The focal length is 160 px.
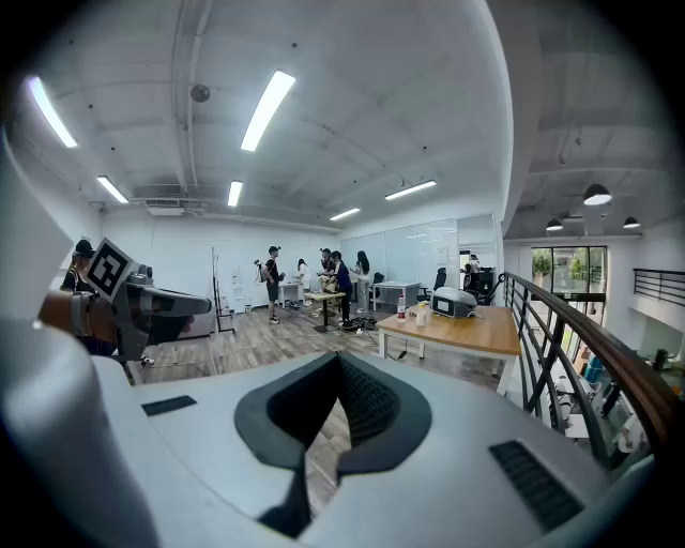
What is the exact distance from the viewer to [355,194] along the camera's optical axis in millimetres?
4798

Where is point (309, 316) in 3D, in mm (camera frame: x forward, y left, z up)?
(4115, 831, -1162)

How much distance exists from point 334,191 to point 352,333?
174.11 inches

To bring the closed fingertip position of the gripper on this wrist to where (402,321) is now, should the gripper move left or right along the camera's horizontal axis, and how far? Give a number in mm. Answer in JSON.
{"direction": "right", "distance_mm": 517}

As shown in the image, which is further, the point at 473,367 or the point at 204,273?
the point at 204,273

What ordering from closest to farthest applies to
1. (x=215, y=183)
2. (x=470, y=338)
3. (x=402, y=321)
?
(x=470, y=338) → (x=402, y=321) → (x=215, y=183)

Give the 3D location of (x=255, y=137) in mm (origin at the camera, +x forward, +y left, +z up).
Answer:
(1531, 1078, 1682)

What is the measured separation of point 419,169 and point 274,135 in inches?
136.90

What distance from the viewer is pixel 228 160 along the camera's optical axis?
2.70 meters

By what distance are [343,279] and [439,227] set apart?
3.00 metres

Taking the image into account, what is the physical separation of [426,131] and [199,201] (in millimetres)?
5415

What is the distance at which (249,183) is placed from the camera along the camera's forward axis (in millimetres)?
3877

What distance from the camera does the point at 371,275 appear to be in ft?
18.39

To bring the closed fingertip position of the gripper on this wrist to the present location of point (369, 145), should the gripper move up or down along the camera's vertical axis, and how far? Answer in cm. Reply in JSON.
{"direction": "up", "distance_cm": 276.9}

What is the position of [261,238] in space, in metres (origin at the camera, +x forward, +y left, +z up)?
(4.953, 2.627, 1.116)

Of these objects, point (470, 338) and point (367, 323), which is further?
point (367, 323)

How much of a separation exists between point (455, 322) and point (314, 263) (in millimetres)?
5386

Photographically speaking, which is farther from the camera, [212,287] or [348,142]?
[212,287]

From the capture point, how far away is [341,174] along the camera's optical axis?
162.12 inches

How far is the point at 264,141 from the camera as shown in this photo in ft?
8.22

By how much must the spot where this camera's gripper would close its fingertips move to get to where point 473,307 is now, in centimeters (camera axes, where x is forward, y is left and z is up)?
(110.7, -120.6, -27.2)

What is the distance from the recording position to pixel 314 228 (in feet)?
19.03

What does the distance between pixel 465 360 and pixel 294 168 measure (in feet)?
16.71

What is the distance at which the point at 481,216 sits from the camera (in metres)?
3.40

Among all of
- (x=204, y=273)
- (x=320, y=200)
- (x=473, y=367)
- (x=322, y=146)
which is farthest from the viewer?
(x=320, y=200)

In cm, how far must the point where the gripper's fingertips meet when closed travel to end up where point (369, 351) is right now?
243.7

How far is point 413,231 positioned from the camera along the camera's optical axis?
4.47 m
